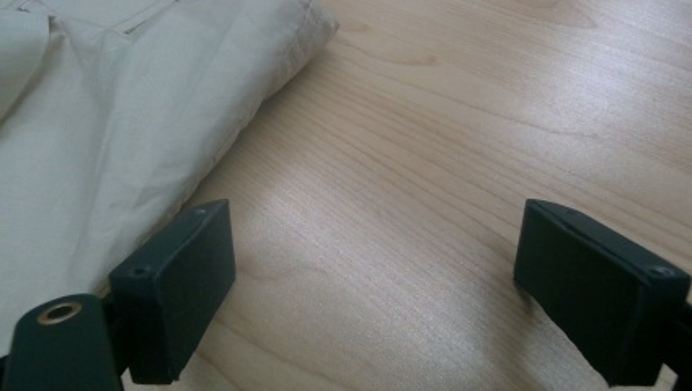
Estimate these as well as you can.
(1) How far apart are the surface at 93,121 and the surface at 144,251 in real space, point to point? Roughly is fine.
Solution: 70 mm
(2) How far apart are the surface at 333,276 and the surface at 260,362 in real space, point to point? Roughly is fine.
Solution: 29 mm
(3) How far apart are the surface at 25,105 and the surface at 648,134 in real space, point to point? Roughly is fine.
Solution: 215 mm
(4) farther from camera: the surface at 93,121 than the surface at 144,251? Return a boolean.
Solution: true
(5) What's the range from the camera to the surface at 315,238? Roughly is fine.
Solution: 106 mm
(6) Checking: how far is the surface at 25,105 from my camera right now? Roughly is fine.
Solution: 117 mm
(7) checking depth order, the surface at 648,134 or the surface at 333,276 nearer the camera?
Solution: the surface at 333,276
